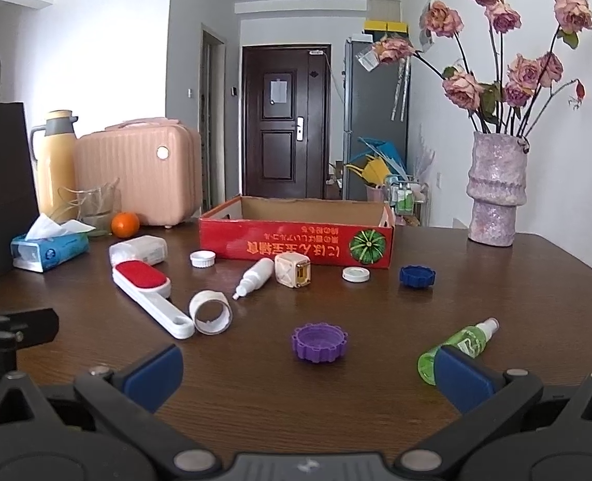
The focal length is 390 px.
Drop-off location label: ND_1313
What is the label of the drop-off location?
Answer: ND_1313
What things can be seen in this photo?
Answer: A table holds a red cardboard box, a green bottle, a purple ring-shaped object, a roll of tape, tissues, an orange, a pink case and a vase of flowers, with a dark door behind.
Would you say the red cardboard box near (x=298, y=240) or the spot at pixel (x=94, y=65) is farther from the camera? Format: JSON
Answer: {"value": "spot at pixel (x=94, y=65)"}
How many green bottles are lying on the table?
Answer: There is one green bottle lying on the table.
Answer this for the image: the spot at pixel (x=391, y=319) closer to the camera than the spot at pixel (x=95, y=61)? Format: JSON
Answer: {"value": true}
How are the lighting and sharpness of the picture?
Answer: The room is brightly and evenly lit, and the objects on the table look reasonably clear.
